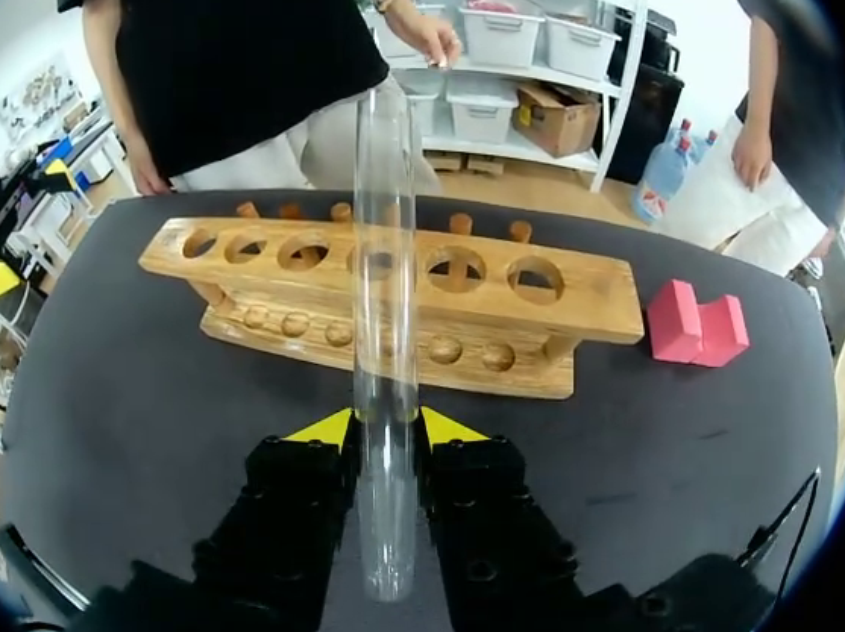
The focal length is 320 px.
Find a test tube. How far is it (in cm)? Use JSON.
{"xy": [383, 264], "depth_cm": 10.0}
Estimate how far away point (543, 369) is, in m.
0.16
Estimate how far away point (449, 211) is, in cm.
24.8
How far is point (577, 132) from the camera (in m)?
1.14
